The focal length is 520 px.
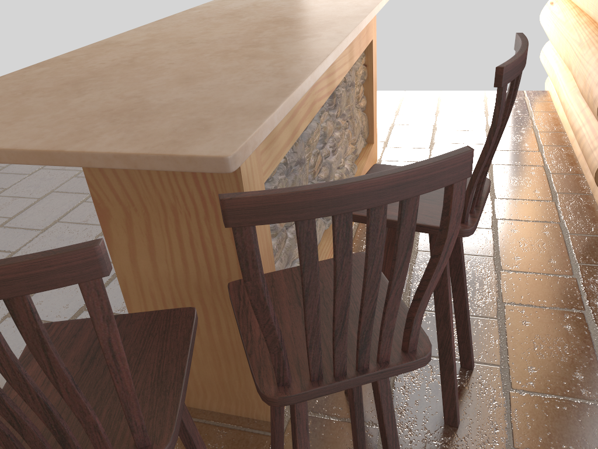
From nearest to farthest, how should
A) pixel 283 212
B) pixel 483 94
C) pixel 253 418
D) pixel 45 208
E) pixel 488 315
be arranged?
pixel 283 212, pixel 253 418, pixel 488 315, pixel 45 208, pixel 483 94

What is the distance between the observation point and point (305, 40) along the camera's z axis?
2012mm

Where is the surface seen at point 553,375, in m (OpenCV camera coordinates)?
(1.02, 0.61, 2.08)

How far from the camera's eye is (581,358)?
2146mm

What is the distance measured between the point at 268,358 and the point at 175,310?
0.99ft

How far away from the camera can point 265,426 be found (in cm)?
199

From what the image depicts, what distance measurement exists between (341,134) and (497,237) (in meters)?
1.07

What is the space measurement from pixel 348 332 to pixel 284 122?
2.95ft

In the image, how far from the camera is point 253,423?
2.00 m

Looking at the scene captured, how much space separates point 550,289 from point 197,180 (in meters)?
1.90

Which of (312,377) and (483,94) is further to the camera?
(483,94)

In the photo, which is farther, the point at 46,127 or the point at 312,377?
the point at 46,127

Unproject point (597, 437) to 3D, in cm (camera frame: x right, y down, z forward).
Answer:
(105, 75, 183)

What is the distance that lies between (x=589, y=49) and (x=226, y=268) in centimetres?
292

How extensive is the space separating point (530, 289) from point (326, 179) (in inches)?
45.3

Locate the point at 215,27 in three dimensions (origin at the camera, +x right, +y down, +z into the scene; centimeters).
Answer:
(-40, -94, 247)

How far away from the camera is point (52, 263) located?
645 millimetres

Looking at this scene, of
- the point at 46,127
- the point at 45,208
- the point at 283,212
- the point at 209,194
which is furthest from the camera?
the point at 45,208

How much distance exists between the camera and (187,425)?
1.34 m

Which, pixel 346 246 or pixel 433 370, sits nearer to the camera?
pixel 346 246

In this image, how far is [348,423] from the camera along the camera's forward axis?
196 cm

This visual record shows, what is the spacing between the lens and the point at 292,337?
116cm

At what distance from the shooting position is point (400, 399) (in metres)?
2.04
